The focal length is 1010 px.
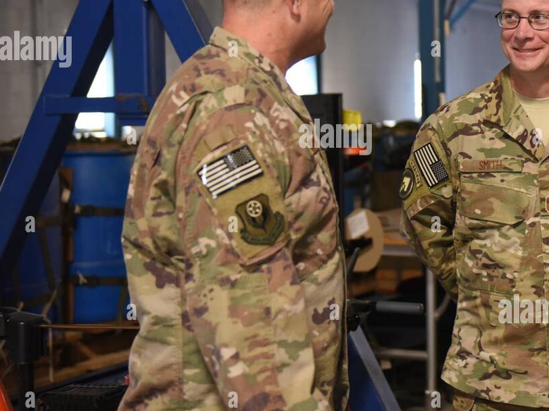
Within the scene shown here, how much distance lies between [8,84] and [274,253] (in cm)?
1085

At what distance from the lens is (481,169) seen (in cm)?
249

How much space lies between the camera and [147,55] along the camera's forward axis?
10.1 ft

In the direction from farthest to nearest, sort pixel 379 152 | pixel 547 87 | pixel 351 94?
pixel 351 94, pixel 379 152, pixel 547 87

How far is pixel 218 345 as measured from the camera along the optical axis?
163 centimetres

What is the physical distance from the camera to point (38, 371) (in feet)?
20.5

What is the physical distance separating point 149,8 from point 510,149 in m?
1.20

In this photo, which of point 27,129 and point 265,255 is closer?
point 265,255

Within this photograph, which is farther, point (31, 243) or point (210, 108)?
point (31, 243)

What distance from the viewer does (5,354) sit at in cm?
597

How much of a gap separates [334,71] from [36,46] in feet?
23.3

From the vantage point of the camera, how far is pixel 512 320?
7.92 feet

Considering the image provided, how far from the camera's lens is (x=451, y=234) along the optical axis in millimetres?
2723

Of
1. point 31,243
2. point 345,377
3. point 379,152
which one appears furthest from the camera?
point 379,152

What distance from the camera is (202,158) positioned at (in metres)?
1.65

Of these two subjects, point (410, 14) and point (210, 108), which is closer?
point (210, 108)

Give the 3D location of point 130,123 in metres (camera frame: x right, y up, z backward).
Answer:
(-0.45, 0.26, -3.19)

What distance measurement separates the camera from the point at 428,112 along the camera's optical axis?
5.72m

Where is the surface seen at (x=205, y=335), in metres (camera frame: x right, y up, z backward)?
(-0.11, -0.21, -1.64)

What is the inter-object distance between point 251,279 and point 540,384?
41.3 inches

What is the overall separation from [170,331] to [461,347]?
97 cm

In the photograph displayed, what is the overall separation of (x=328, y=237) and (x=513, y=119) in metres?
0.85

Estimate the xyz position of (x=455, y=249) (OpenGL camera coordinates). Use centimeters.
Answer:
(47, -11, -262)
